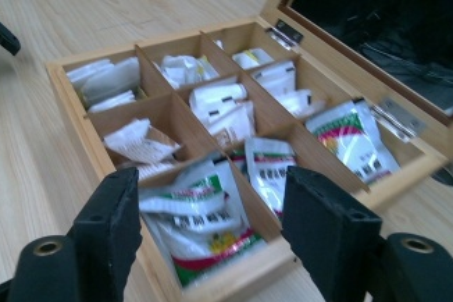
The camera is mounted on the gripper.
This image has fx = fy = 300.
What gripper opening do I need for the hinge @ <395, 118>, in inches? 0.8 in, roughly.
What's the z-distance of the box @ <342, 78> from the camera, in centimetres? Approximately 27.0 cm.
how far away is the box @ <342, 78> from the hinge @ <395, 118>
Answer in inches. About 2.2 in apart.
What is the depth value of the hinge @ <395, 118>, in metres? Maybe 0.242 m.
